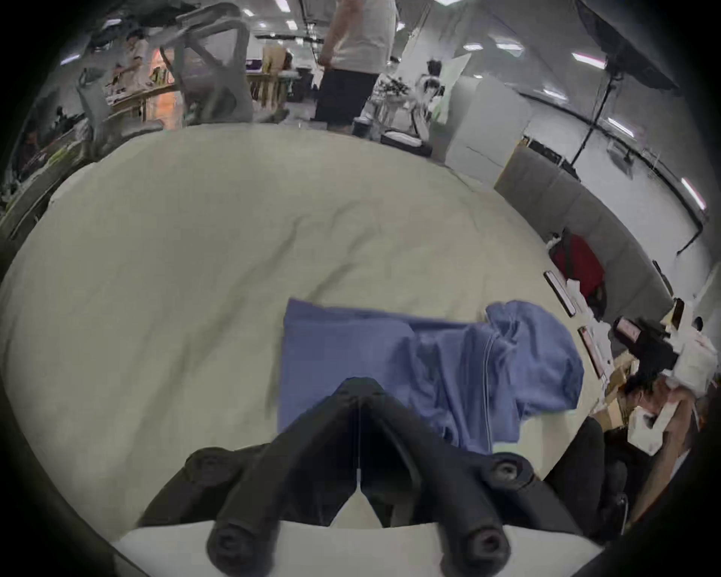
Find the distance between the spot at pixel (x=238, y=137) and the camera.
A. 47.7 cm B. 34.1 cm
A
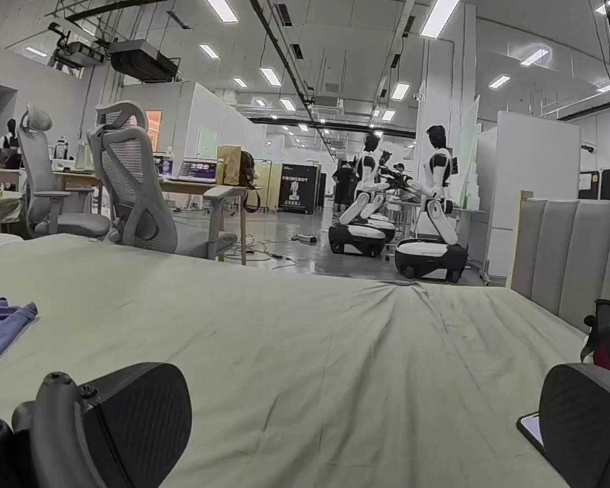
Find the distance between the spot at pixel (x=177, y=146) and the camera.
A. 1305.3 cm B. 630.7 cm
B
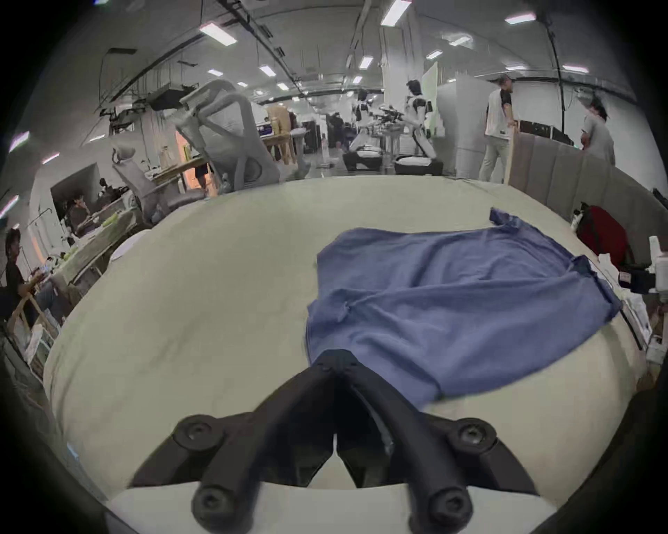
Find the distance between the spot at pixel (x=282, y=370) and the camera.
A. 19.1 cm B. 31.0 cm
A
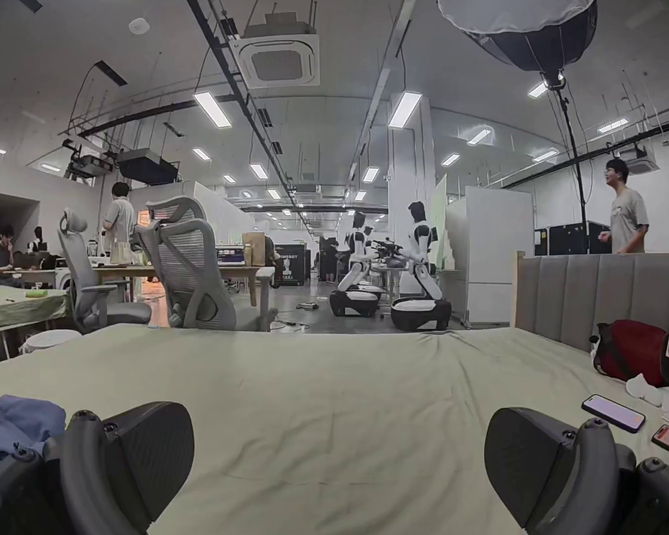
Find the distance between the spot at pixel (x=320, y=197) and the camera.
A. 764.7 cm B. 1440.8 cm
A
